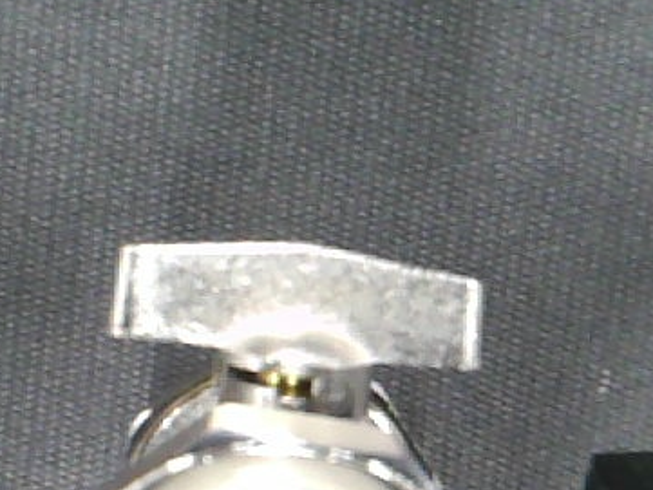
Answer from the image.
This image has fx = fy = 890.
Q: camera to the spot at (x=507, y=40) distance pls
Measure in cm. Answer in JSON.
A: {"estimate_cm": 16.6}
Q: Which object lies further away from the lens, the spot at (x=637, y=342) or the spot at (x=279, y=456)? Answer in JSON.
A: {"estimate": "spot at (x=637, y=342)"}
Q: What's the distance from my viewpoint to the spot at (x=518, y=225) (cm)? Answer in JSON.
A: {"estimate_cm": 16.7}
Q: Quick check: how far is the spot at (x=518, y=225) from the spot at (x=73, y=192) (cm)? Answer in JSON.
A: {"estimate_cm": 8.2}
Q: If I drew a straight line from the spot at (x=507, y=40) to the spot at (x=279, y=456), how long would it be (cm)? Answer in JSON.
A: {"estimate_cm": 10.1}
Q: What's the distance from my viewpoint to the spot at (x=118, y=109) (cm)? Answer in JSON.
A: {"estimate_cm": 16.2}
